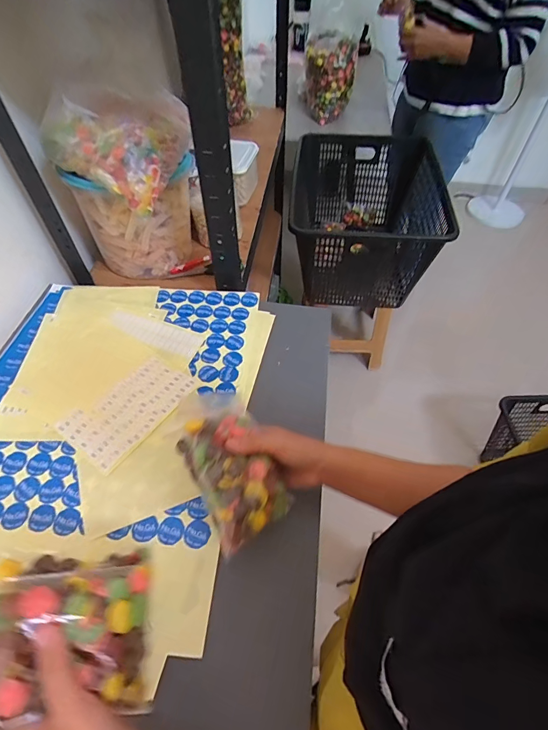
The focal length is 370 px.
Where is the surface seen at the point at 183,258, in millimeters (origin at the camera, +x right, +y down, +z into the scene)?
(-183, -217, 743)

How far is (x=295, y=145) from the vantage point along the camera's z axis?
1313mm

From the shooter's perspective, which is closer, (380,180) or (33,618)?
(33,618)

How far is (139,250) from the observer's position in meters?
0.660

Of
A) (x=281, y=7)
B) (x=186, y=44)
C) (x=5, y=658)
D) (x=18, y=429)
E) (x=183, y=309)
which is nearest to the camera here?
(x=5, y=658)

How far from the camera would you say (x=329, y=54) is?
1.362 m

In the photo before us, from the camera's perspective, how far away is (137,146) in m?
0.508

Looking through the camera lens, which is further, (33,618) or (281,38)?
(281,38)

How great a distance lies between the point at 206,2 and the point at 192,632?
2.050 ft

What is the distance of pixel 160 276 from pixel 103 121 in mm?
275

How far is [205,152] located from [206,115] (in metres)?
0.040

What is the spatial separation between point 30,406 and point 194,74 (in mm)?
463

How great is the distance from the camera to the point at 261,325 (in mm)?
591

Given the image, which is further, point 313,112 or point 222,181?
point 313,112

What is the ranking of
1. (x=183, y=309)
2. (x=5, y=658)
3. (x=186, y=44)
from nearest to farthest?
(x=5, y=658), (x=186, y=44), (x=183, y=309)

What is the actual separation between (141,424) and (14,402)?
0.611ft

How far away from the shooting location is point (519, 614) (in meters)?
0.174

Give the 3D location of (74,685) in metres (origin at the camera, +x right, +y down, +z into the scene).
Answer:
(-0.127, 0.204, 0.233)

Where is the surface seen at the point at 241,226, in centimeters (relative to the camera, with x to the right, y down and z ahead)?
(-7.0, -30.5, 80.4)

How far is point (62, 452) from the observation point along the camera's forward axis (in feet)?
1.513

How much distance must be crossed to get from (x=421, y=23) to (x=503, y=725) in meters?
1.672

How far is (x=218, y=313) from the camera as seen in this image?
60.3 cm

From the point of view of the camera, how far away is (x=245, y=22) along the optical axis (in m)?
1.934
